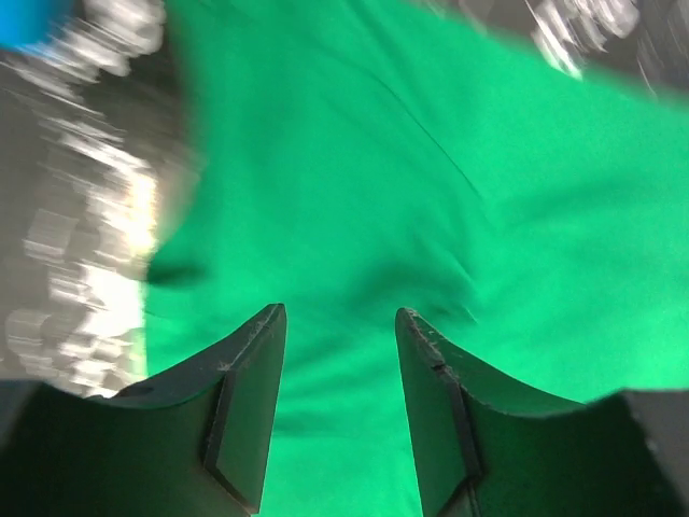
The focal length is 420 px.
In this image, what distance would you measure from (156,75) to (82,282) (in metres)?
0.12

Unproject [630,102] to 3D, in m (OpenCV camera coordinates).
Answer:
(0.191, -0.107, 0.279)

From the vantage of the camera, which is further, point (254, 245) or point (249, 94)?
point (254, 245)

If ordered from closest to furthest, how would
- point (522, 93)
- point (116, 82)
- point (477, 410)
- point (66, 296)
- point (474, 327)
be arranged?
point (477, 410) → point (116, 82) → point (66, 296) → point (522, 93) → point (474, 327)

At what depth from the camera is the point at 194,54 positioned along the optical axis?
0.692 ft

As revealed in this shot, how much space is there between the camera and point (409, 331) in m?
0.13

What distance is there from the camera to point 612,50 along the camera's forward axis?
0.27m

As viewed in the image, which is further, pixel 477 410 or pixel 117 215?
pixel 117 215

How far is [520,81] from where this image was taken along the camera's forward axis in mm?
254

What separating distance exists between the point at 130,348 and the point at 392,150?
0.19 metres

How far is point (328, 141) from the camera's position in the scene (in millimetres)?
234

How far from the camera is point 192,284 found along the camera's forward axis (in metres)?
0.24

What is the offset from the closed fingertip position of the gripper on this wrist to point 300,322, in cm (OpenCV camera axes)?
(-2.7, 1.9, 11.8)

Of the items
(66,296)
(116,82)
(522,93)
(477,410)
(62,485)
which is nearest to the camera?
(62,485)

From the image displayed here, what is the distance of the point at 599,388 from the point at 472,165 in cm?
24.0

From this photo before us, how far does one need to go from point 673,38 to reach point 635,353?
244mm

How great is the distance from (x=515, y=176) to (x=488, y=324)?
107mm

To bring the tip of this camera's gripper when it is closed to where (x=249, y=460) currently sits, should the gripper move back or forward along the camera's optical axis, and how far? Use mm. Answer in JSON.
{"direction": "back", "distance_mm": 52}

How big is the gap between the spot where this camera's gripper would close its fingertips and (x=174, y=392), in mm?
82

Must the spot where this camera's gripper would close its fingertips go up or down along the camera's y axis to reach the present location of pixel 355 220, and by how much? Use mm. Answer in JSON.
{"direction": "up", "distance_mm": 45}

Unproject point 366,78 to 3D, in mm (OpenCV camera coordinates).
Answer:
(11, -101, 230)

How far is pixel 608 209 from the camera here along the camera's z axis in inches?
11.81

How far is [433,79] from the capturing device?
0.24 m

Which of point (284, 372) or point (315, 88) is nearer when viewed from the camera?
point (315, 88)

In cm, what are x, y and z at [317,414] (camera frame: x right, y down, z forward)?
(-2.0, 10.5, 28.9)

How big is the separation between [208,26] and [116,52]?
4.6 cm

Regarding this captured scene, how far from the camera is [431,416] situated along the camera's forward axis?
0.305 ft
